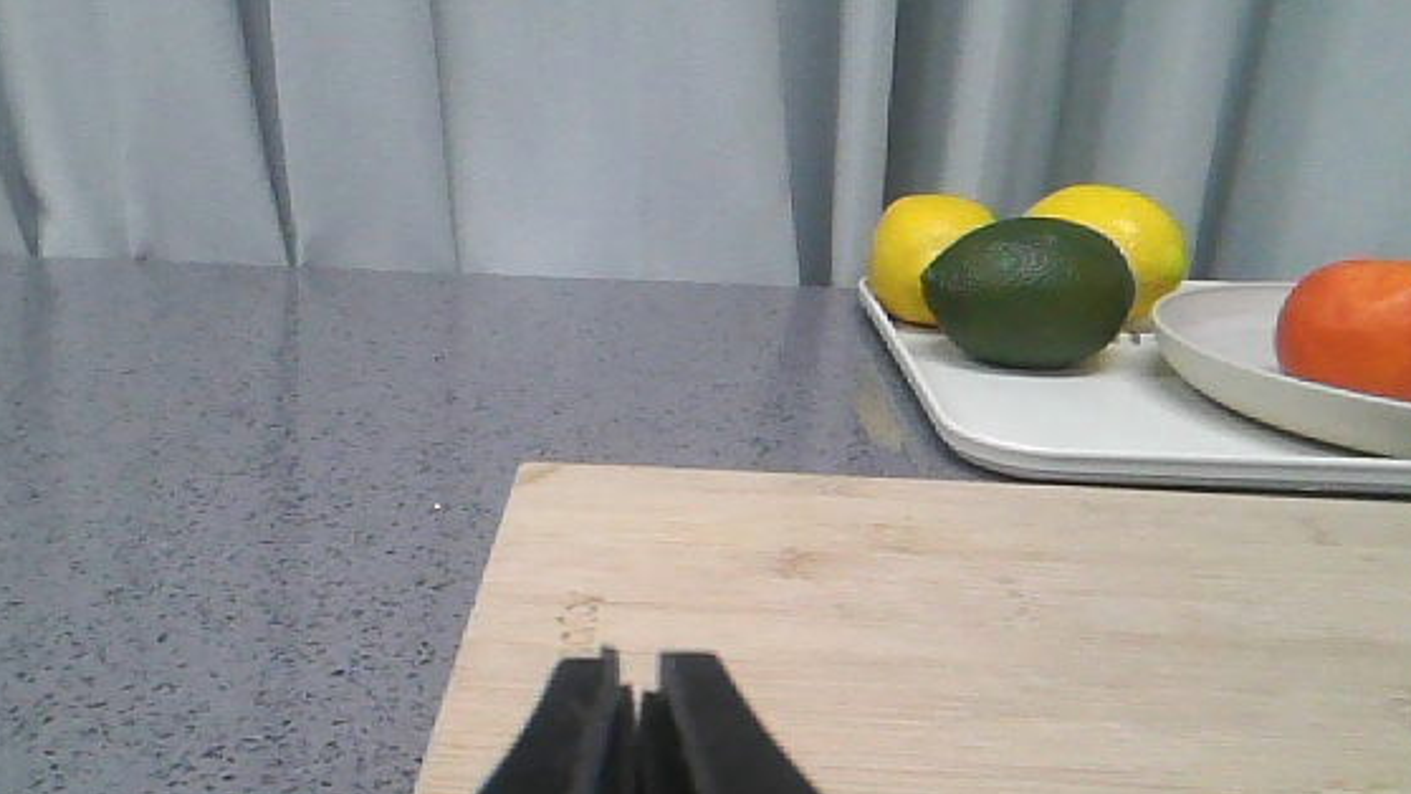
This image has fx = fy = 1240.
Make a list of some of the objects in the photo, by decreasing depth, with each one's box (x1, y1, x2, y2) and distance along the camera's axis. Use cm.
- yellow lemon: [867, 195, 996, 326], 58.9 cm
- yellow lemon: [1027, 185, 1188, 329], 58.4 cm

